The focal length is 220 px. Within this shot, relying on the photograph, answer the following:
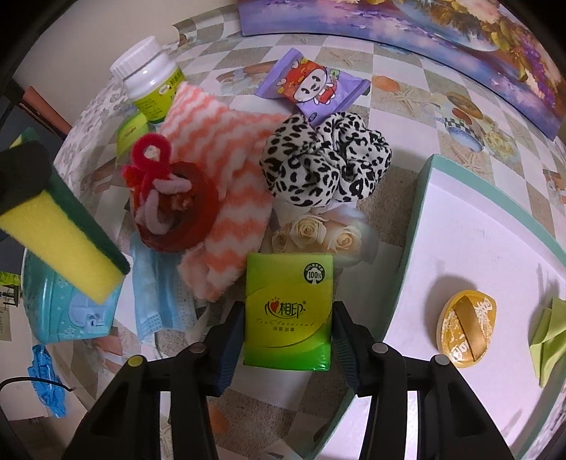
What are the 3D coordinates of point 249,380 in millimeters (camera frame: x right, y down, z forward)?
(-24, 86, 121)

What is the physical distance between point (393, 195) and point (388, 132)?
2.37 inches

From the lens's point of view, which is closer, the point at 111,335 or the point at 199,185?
the point at 199,185

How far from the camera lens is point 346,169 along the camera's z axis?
0.382 ft

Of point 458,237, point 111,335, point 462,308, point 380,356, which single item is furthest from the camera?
point 111,335

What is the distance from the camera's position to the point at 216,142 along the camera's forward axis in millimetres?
115

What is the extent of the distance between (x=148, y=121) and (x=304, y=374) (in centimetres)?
27.1

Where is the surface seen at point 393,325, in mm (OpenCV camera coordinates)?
(64, 46, 115)

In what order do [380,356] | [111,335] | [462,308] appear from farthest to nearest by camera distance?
[111,335]
[462,308]
[380,356]

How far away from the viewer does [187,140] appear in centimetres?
12.0

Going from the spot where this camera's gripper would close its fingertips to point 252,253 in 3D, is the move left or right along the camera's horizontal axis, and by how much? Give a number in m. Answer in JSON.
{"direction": "left", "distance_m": 0.019}

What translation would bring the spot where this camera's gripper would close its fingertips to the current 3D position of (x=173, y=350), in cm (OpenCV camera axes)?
(-8.5, 3.8, 0.3)

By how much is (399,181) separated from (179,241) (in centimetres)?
14.7

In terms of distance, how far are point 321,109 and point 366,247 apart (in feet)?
0.347

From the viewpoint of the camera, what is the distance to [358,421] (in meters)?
0.103

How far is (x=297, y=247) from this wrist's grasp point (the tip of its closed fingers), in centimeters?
3.9

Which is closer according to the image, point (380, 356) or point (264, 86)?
point (380, 356)

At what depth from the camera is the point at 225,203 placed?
0.381ft

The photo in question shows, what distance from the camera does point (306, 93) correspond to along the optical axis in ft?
0.427

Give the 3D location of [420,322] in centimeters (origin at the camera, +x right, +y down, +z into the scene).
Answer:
(8.4, 4.6, 11.2)

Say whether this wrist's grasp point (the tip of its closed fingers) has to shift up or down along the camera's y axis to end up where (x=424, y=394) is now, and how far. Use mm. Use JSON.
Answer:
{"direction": "down", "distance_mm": 19}

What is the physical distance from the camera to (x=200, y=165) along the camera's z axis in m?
0.119

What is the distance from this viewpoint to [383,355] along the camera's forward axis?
0.069 metres

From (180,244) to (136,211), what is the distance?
34 millimetres

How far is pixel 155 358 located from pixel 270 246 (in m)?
0.128

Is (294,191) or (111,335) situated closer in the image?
(294,191)

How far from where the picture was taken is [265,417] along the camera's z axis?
0.374ft
